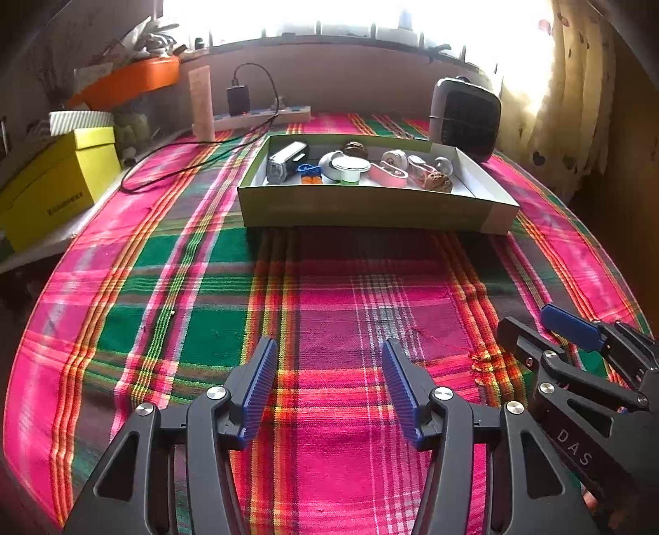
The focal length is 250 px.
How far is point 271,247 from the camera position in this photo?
0.586ft

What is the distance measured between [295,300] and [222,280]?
5.2 centimetres

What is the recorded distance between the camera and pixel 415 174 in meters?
0.251

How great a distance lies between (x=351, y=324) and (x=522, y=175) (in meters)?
0.470

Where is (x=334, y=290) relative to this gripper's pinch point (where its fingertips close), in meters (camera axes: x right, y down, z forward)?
(0.003, -0.028, 0.023)

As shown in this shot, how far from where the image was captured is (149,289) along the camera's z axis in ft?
0.485

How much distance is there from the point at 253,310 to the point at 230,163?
0.783ft

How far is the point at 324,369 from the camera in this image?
0.119 m

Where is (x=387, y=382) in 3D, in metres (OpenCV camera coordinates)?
(0.025, 0.045, 0.103)

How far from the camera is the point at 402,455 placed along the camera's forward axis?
90mm

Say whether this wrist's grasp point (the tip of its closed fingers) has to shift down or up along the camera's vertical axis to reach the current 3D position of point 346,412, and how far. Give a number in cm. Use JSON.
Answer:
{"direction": "down", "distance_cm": 2.6}

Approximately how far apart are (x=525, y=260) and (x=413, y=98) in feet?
1.944

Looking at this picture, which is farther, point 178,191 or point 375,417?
point 178,191

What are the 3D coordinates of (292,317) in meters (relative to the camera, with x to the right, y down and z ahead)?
(-0.021, 0.021, 0.140)

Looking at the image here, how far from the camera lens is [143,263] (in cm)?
16.6

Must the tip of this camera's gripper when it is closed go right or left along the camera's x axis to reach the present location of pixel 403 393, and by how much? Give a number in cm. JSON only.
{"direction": "right", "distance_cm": 2.7}

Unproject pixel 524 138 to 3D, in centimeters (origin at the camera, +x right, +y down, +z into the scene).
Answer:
(63.4, -45.9, 54.2)

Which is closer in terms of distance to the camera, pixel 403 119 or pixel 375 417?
pixel 375 417

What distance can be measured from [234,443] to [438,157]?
0.348 meters

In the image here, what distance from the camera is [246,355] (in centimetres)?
12.3

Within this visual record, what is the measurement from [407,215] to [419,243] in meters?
0.023

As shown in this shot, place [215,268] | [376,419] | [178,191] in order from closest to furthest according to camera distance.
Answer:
[376,419] → [215,268] → [178,191]

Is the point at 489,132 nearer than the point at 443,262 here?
No

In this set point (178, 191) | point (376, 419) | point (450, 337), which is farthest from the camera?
point (178, 191)

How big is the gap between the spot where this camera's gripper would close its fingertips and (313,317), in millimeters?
18

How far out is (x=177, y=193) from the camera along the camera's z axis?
0.241 metres

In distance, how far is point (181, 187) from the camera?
0.823ft
